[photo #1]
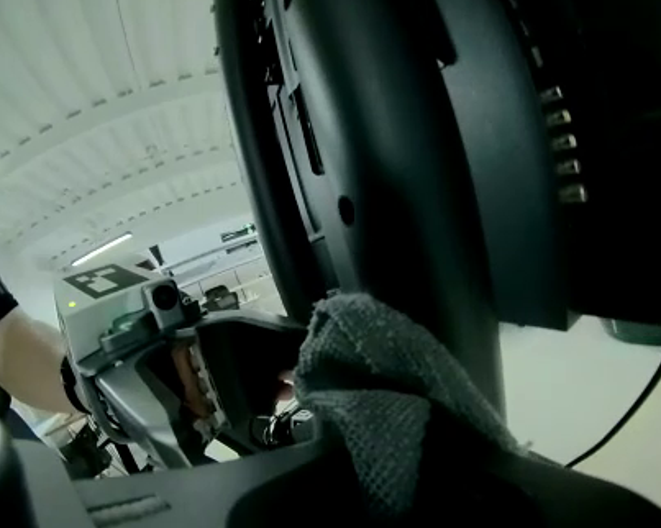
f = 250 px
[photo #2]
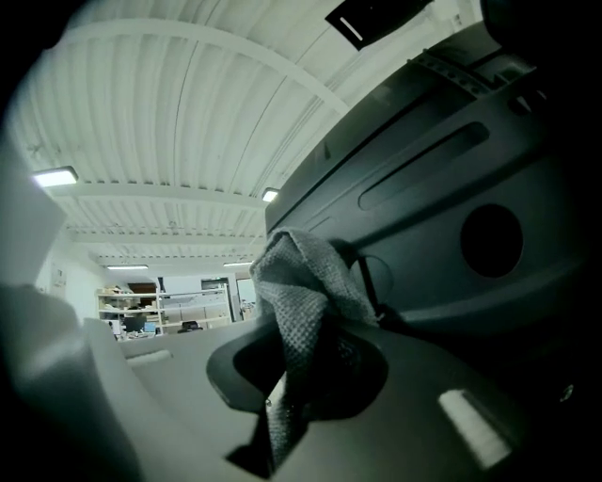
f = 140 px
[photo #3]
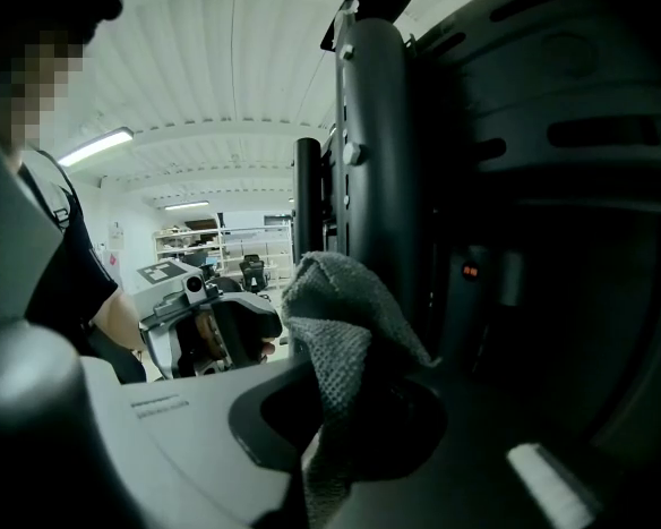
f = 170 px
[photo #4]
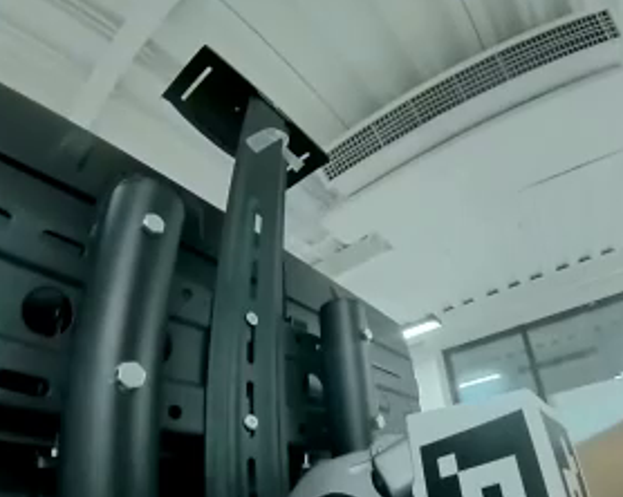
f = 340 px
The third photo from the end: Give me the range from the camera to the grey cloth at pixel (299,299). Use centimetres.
about 7.8cm
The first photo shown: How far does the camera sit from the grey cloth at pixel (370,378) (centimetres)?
about 8.7cm
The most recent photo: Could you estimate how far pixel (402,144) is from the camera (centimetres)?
about 152.8cm
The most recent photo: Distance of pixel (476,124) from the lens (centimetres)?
about 145.0cm
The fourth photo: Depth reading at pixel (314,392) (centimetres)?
about 31.4cm
